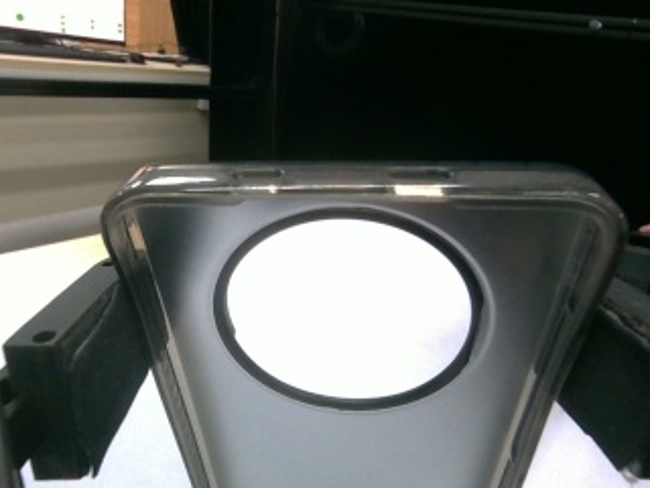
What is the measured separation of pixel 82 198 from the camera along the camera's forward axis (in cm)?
150.9

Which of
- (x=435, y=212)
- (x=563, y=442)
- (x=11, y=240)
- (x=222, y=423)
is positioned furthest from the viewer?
(x=11, y=240)

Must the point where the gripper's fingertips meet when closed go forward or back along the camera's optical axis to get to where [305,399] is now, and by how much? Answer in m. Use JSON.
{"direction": "back", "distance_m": 0.026}

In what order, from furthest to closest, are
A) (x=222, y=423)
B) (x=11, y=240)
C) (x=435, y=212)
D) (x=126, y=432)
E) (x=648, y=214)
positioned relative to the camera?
(x=11, y=240), (x=648, y=214), (x=126, y=432), (x=222, y=423), (x=435, y=212)

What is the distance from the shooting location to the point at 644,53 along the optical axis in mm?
1032

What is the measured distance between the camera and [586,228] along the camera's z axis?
68 mm

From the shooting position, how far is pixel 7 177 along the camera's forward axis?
129.0cm

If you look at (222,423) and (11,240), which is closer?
(222,423)

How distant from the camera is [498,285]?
0.074m

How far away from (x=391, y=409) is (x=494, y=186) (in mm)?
48

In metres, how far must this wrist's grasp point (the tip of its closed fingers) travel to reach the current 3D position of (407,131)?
1.363

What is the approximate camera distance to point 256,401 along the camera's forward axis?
8.7cm

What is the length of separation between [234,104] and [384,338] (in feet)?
4.795

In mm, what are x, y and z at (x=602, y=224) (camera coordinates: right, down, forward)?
(41, -3, 68)

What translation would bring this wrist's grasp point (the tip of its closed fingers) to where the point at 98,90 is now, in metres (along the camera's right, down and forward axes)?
(-0.569, -0.390, 0.942)

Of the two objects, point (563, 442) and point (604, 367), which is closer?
point (604, 367)

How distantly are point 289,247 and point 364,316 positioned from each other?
0.064 ft

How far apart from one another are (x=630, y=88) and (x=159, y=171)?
1278 millimetres

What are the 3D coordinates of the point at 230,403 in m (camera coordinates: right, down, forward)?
(-0.019, 0.032, 0.087)

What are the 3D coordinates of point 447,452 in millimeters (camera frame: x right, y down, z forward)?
(25, 43, 92)

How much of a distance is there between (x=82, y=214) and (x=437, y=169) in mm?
1715

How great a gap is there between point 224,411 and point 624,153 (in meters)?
1.271

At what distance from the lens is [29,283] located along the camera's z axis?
359mm

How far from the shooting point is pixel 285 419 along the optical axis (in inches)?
3.51

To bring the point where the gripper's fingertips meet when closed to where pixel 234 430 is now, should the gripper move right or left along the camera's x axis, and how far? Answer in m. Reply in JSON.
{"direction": "left", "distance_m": 0.021}

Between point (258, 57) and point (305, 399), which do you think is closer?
point (305, 399)

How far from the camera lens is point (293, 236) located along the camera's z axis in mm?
71
